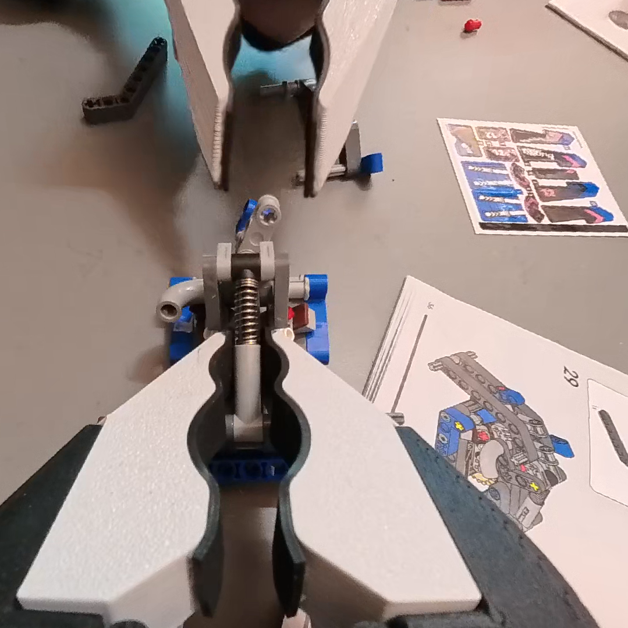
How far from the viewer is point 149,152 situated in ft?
0.73

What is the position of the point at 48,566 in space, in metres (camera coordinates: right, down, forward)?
(-0.038, 0.036, 0.058)

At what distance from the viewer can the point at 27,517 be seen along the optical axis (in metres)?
0.07

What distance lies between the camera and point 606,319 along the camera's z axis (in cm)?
23.1

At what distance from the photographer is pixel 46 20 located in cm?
25.4

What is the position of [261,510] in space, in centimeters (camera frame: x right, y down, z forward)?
(-1.8, 6.6, 14.7)

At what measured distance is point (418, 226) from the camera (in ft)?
0.77

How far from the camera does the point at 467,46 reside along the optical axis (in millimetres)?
327

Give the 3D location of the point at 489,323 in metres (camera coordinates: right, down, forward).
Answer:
(0.072, 0.007, 0.212)

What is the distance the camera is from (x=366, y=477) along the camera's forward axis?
0.08 m

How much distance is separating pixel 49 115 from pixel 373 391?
19.5 centimetres

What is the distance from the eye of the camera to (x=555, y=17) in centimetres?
36.8

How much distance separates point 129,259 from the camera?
0.19m
